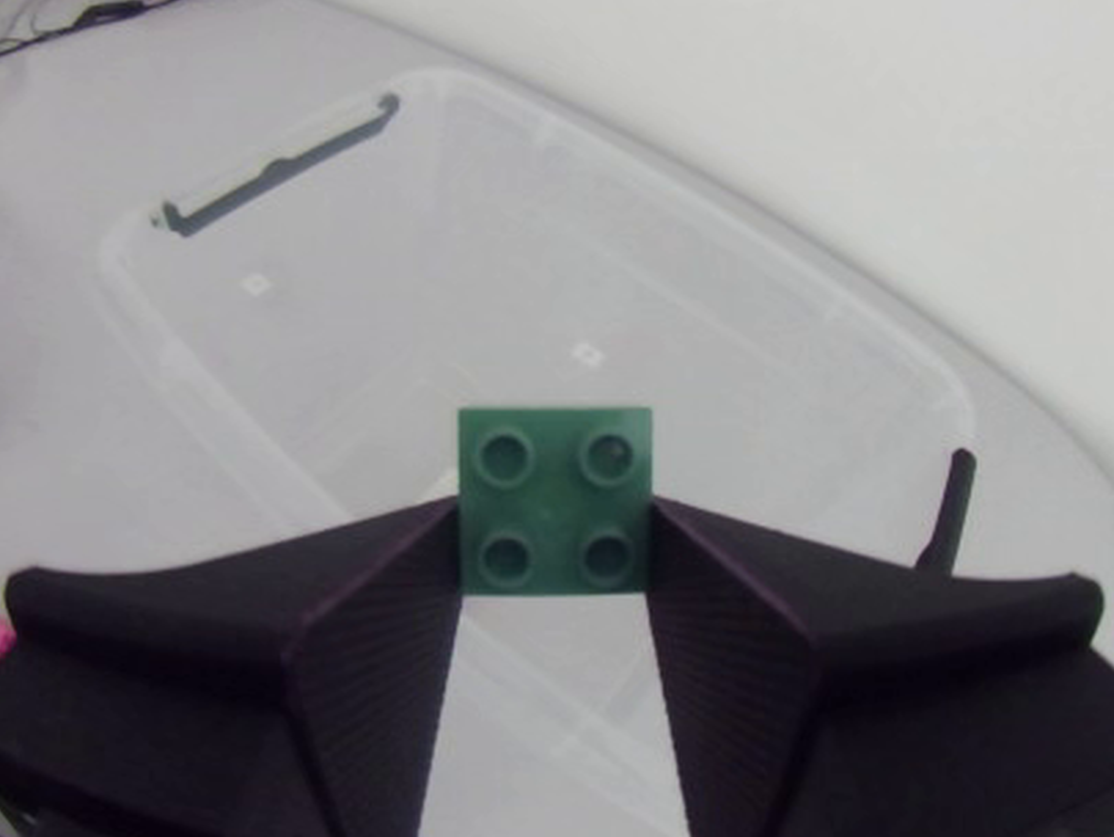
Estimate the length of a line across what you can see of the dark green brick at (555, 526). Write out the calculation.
Real size ≈ 3.1 cm
Edges: (555, 408), (555, 596)
Size in pixels = 596 - 408 = 188 px
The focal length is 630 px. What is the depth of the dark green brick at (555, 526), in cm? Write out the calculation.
Depth = focal length × real size / size in pixels = 630 × 3.1 / 188 = 10.4 cm
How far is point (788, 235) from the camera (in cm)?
55.3
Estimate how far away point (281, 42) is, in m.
0.621
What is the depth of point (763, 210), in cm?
57.3
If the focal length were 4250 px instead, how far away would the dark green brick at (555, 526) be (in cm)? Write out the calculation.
Depth = focal length × real size / size in pixels = 4250 × 3.1 / 188 = 70.1 cm
